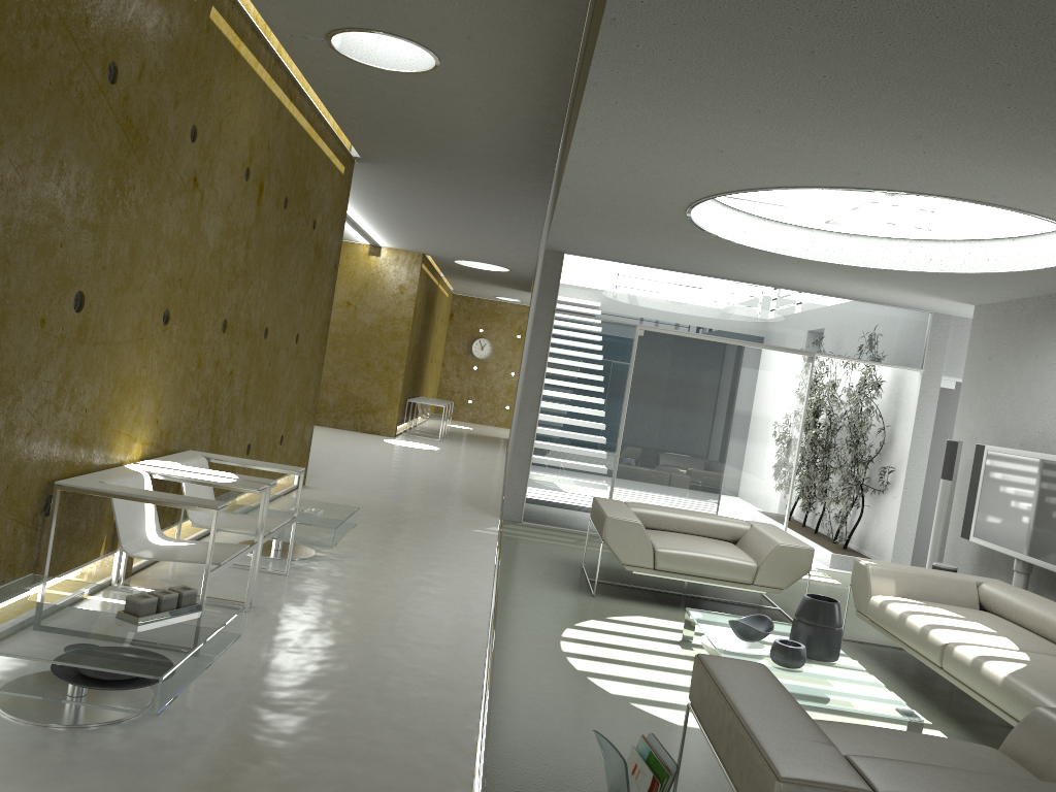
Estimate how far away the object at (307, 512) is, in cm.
608.9
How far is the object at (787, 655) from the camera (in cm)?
461.3
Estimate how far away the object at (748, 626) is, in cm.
499.6
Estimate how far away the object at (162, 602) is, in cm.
354.4
